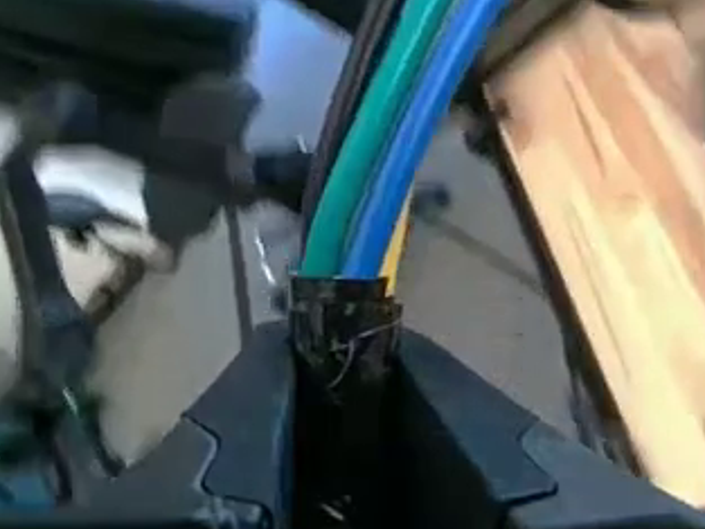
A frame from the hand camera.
measured depth of the spot at (1, 32): 2.599 metres
measured depth of the spot at (217, 453): 0.066 metres
measured depth of the spot at (352, 284): 0.090 metres
measured depth of the spot at (512, 138): 0.785 metres
